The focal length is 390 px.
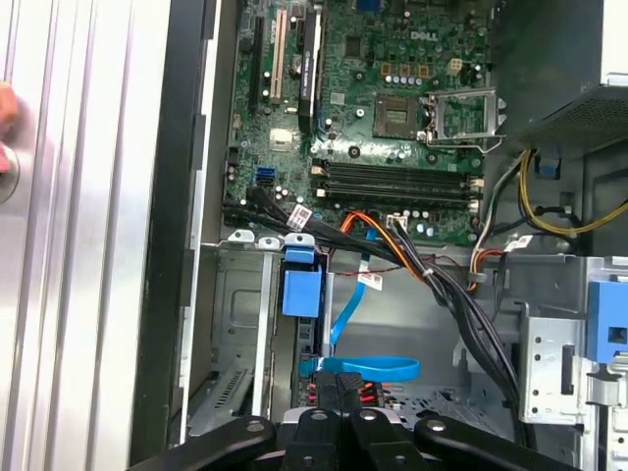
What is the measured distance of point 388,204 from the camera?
1.190 feet

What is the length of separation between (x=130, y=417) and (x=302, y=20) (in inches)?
14.25

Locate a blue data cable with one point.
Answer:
(368,366)

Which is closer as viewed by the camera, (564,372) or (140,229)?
(564,372)

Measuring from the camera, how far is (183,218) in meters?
0.212

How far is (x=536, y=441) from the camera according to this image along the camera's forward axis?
24.0cm

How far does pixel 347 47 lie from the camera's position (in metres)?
0.378

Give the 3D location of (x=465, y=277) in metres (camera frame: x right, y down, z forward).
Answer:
(0.149, 0.036, 0.375)

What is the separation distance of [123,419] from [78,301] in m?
0.123

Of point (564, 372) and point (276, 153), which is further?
point (276, 153)

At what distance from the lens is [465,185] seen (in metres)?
0.361

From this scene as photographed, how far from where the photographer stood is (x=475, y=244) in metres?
0.372

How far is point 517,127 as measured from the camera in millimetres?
329

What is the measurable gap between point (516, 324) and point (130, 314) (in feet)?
1.234

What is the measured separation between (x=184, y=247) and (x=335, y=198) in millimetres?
182

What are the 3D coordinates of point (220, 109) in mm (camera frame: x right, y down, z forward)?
(-79, -113, 337)

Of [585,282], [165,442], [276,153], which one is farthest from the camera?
[276,153]

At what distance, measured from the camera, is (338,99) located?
0.376m
